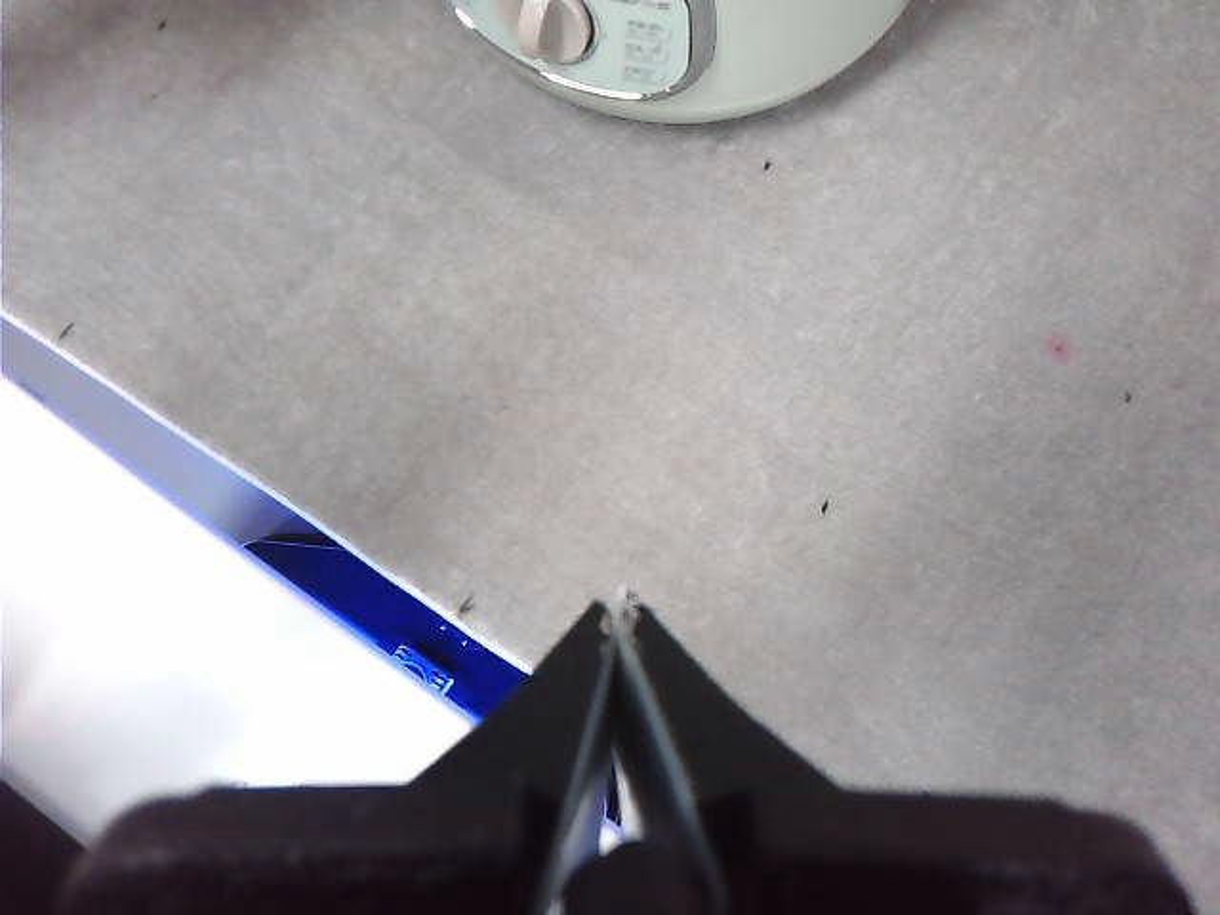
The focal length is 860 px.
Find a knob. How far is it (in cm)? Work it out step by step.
Pixel: (565, 29)
Endpoints: (517, 32), (593, 32)
Size in pixels = 593 - 517 = 76 px
True size ≈ 2.9 cm
Distance = focal length · true size / size in pixels = 860 · 2.9 / 76 = 32.8 cm
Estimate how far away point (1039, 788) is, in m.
0.36
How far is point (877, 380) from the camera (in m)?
0.40
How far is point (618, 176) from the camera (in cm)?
41.3
